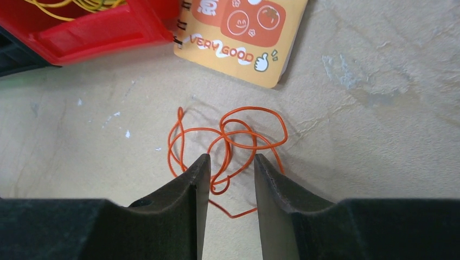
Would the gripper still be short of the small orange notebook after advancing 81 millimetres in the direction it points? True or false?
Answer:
false
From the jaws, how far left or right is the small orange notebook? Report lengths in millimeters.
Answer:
right: 3 millimetres
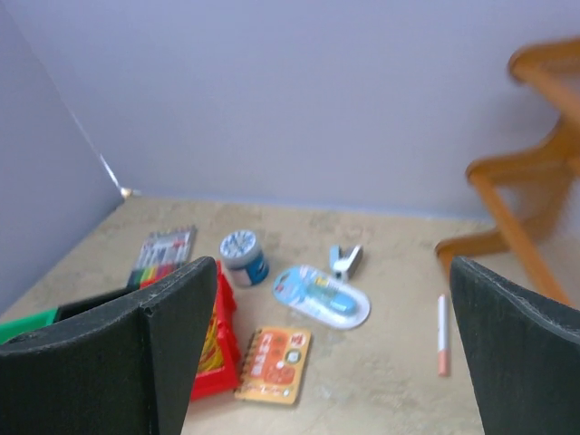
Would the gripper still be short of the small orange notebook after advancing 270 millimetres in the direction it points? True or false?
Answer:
false
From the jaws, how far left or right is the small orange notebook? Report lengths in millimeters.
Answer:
left: 76 millimetres
